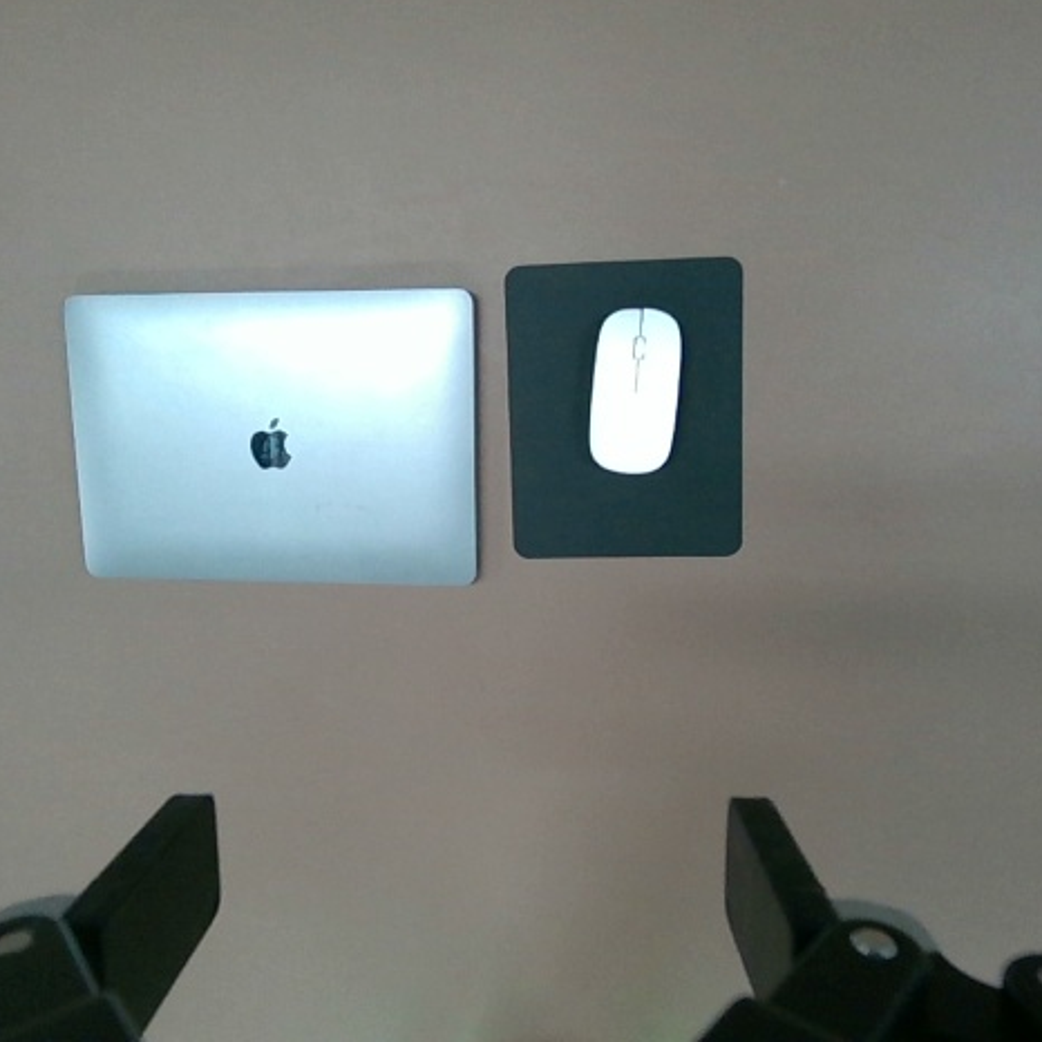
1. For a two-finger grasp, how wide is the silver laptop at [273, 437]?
21.0 cm
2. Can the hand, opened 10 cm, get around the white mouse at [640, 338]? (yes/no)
yes
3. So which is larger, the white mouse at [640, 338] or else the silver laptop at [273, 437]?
the silver laptop
